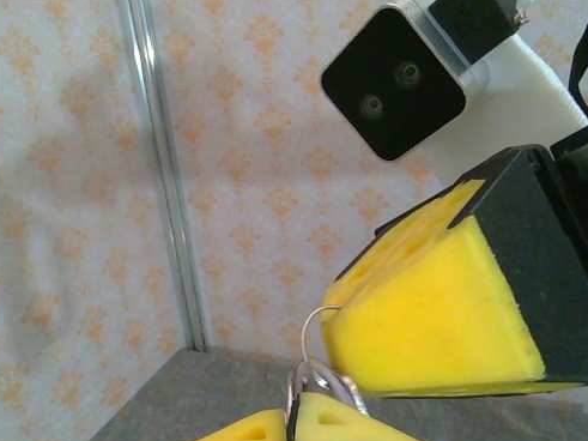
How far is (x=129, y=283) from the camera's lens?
0.746 metres

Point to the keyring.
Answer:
(307,322)

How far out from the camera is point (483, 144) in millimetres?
166

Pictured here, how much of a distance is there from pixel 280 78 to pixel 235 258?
31.2 centimetres

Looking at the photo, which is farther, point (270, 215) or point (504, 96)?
point (270, 215)

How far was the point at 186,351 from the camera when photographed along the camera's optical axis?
0.861m

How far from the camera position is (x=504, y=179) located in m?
0.108

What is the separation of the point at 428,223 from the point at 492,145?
0.212 feet

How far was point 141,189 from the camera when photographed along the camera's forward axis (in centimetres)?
76.4

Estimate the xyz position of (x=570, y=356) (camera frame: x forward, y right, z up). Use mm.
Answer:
(94, 56, -28)

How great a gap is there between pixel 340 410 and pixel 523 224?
0.190 ft

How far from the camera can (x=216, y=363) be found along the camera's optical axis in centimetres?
82.0

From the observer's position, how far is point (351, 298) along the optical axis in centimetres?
10.1

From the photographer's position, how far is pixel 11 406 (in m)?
0.551

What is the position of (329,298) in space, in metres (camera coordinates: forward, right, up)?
(0.116, 0.009, -0.019)

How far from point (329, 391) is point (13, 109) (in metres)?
0.592

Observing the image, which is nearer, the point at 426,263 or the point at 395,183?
the point at 426,263

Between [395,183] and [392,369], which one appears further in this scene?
[395,183]
